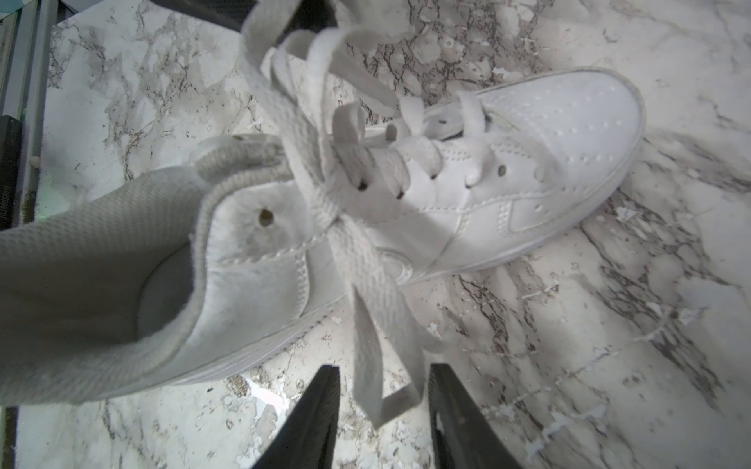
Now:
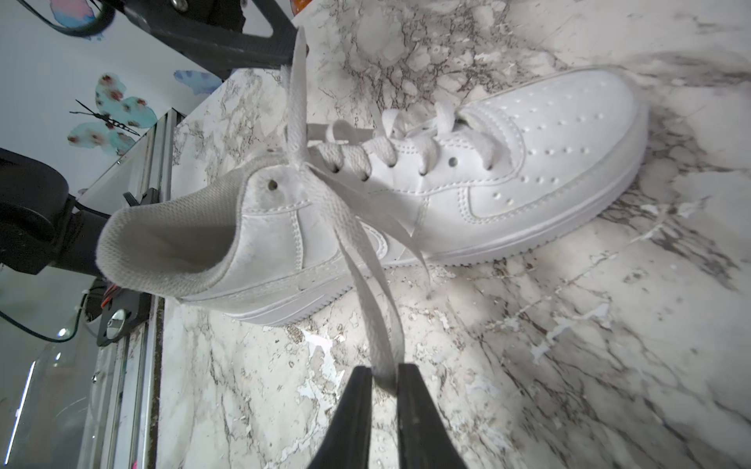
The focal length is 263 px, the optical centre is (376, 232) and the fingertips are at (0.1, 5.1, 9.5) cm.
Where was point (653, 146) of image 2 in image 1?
[663, 238]
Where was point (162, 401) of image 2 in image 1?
[20, 452]
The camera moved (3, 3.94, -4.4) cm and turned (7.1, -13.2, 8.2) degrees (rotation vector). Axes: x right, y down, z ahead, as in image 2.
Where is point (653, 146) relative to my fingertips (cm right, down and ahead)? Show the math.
In image 1: (663, 238)
Lens distortion: small
With the camera's turn undone = (663, 238) rotated by (-7.1, 13.2, -8.2) degrees = (844, 217)
Shift in x = 844 − 653 = 191 px
Pixels from centre = 844 − 376 = 468 px
Depth = (focal length × move right − pixels from centre × move ahead) / shift = (263 × 3 − 468 × (-4.4)) / 191 = (789 − (-2059.2)) / 191 = 2848.2 / 191 = 14.9 cm
Right of the camera ≈ 15.7 cm
Down from the camera ≈ -4.6 cm
Offset = (right, down, depth) − fingertips = (15.7, -4.6, 14.9) − (0.1, 5.1, 9.5) = (15.6, -9.7, 5.4) cm
Between the fingers? no
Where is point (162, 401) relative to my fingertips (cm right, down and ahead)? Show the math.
In image 1: (20, 452)
Lens distortion: small, but non-square pixels can throw off triangulation
Depth by eye ≈ 23.5 cm
Right of the camera ≈ -19.3 cm
Down from the camera ≈ 14.1 cm
Offset = (right, down, depth) − fingertips = (-19.3, 14.1, 23.5) − (0.1, 5.1, 9.5) = (-19.4, 9.0, 14.0) cm
Between the fingers? no
